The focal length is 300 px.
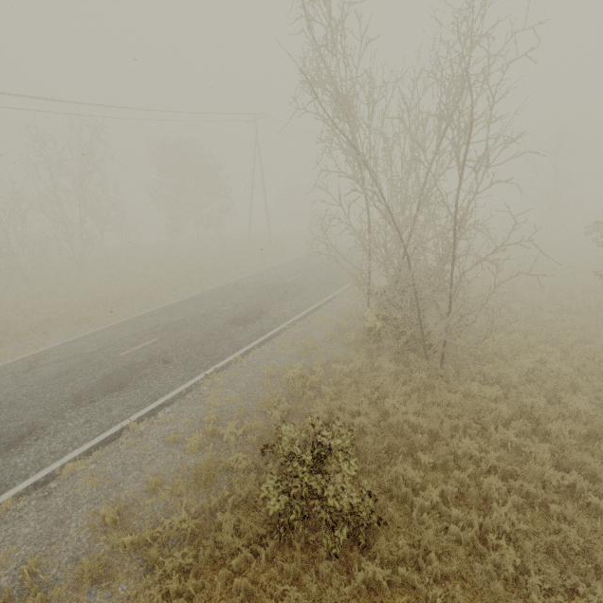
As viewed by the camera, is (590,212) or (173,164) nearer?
(173,164)

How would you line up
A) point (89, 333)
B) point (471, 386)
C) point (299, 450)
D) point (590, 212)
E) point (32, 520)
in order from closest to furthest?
1. point (299, 450)
2. point (32, 520)
3. point (471, 386)
4. point (89, 333)
5. point (590, 212)

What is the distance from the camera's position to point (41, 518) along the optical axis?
20.2ft

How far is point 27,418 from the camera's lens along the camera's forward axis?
850 cm

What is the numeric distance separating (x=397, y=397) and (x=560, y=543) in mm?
4133

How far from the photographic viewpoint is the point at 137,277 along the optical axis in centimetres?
2182

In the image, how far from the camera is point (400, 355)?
11.0m

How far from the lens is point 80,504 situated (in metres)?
6.38

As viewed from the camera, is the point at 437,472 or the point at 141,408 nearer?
the point at 437,472

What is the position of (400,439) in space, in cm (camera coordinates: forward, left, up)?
(757, -247, -344)

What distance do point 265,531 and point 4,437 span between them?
7.55 metres

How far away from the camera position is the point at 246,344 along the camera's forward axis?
12090 millimetres

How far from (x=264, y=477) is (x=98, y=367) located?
774cm

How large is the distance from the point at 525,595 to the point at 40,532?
343 inches

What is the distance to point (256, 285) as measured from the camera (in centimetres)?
1865

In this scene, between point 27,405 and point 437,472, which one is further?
point 27,405

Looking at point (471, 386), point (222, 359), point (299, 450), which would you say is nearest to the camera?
point (299, 450)

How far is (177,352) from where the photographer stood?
11.6 meters

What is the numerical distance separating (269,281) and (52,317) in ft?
38.1

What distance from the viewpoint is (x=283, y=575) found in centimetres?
516

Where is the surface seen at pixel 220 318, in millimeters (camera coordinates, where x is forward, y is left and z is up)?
(14337, 3835, -791)

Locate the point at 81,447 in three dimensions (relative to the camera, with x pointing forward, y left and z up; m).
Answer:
(7.61, 5.53, -3.65)
